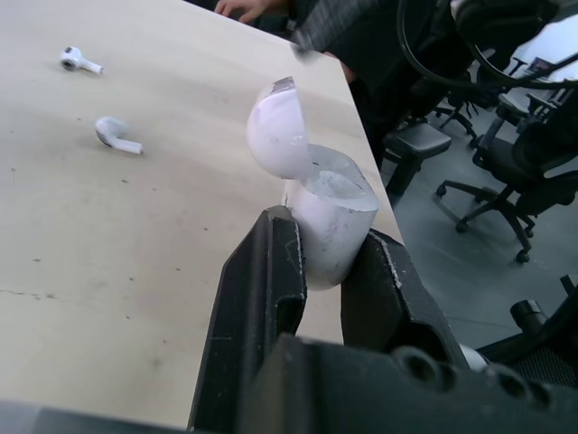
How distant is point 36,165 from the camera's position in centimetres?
19.5

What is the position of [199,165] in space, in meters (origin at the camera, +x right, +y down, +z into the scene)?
(-0.057, -0.032, 0.225)

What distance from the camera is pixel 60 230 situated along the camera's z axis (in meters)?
0.162

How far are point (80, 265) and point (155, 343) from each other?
5.1 centimetres

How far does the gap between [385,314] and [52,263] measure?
0.143m

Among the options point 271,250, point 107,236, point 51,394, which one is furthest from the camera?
point 107,236

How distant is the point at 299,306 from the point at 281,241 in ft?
0.046

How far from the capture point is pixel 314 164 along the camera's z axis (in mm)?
87

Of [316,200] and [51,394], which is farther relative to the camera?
[51,394]

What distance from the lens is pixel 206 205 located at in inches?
7.69

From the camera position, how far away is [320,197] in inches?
2.98

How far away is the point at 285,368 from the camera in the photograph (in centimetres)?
4.5

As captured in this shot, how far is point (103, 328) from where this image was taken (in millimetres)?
129

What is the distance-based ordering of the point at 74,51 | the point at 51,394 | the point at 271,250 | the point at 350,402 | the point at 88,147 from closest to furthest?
the point at 350,402 < the point at 271,250 < the point at 51,394 < the point at 88,147 < the point at 74,51

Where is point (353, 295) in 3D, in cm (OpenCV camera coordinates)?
(1.4, 1.8, 8.0)

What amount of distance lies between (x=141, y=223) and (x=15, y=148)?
0.098 meters

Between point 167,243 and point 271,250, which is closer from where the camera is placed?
point 271,250

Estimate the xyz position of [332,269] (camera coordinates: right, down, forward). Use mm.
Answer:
(10, 12, 80)

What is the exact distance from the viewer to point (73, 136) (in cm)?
22.3

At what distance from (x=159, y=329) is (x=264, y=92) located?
0.321 feet

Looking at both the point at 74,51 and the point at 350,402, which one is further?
the point at 74,51

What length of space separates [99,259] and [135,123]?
0.131m

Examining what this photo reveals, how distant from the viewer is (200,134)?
0.836 ft
